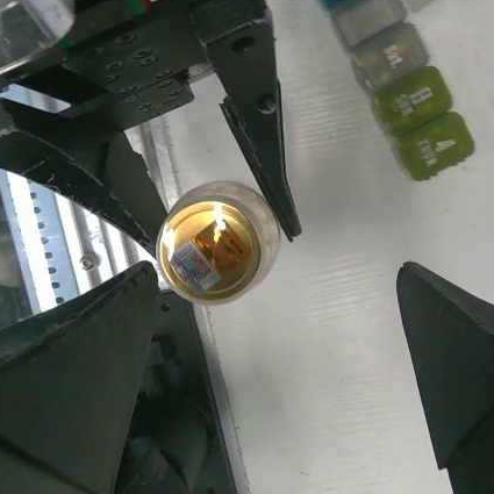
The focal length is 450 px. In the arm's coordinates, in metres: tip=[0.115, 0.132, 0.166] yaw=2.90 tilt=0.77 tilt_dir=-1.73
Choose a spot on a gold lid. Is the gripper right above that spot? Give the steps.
Gold lid: pixel (209, 243)
Spot straight below the gripper: (297, 218)
Offset right in the image ~ -0.026 m
Offset up in the image ~ 0.007 m (measured in the arm's xy plane; from this camera angle, the point appears below the landing spot)
Image right, in the arm's axes = (cos(yaw), sin(yaw)) = (cos(2.90), sin(2.90)) = (-0.971, 0.239)
Image up, in the arm's axes = (-sin(yaw), cos(yaw)) = (-0.239, -0.971)
Move = offset right * image right + offset up * image up = -0.026 * (-0.971, 0.239) + 0.007 * (-0.239, -0.971) = (0.024, -0.013) m
Goal = tip + move = (0.115, 0.132) + (0.024, -0.013) = (0.139, 0.119) m
Length of the move = sqrt(0.024**2 + (-0.013)**2) = 0.027 m
Lined up (within 0.02 m)? 0.027 >= 0.02, so no
